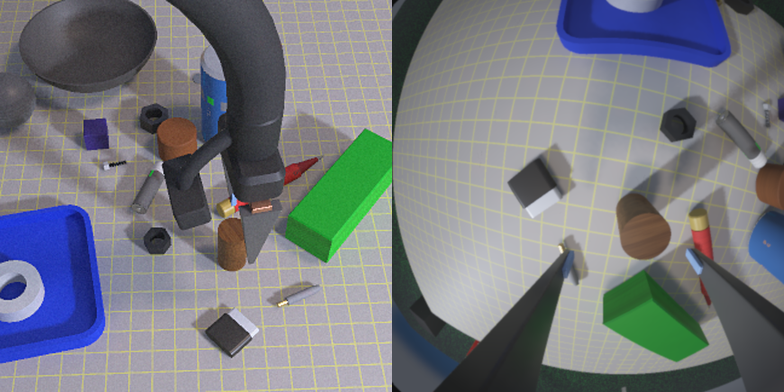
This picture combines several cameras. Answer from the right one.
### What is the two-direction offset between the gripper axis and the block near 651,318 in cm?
2.5 centimetres right; 8.3 centimetres down

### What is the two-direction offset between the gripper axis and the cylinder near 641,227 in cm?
0.6 centimetres right; 1.3 centimetres up

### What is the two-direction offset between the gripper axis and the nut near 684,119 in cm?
4.9 centimetres right; 8.4 centimetres up

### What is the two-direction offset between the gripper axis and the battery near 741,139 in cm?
10.5 centimetres right; 7.3 centimetres up

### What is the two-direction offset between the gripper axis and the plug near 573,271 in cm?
4.8 centimetres left; 5.5 centimetres down

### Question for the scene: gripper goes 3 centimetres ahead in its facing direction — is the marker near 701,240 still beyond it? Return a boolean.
True

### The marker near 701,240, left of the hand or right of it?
Right

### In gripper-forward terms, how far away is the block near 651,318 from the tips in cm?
1.7 centimetres

